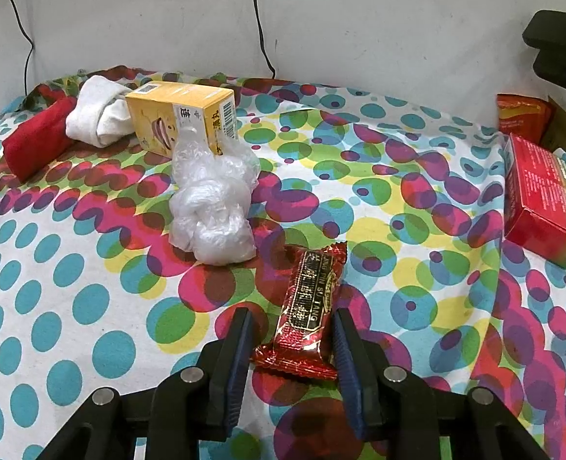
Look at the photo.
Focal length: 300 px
Determine whether the spot at (153,166) or the red box is closer to the camera.
The red box

At which pixel can you see the dotted tablecloth, and how far away, in cm?
(47,301), 13 cm

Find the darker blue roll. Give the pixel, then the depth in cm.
I don't see the darker blue roll anywhere in the frame.

How far back from the lens is the red snack packet seen at (311,306)? No need to be exact.
11 cm

